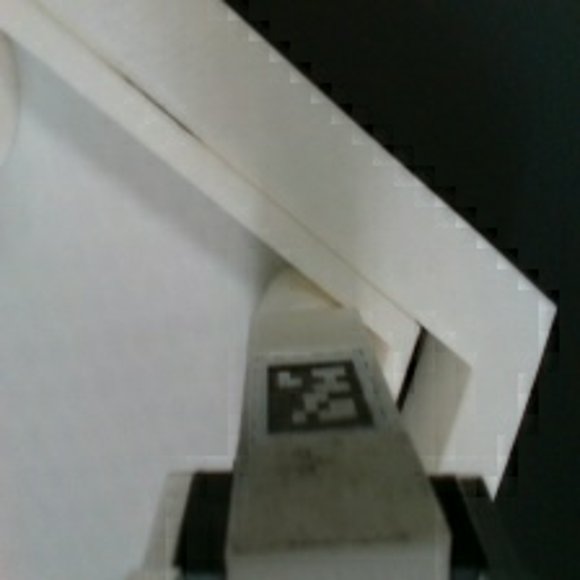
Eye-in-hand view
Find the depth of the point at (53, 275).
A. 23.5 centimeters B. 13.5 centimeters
B.
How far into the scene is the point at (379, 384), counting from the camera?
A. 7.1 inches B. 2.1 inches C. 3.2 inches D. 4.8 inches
C.
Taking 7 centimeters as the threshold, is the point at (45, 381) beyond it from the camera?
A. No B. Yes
B.
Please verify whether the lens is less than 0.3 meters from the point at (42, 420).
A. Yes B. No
A.
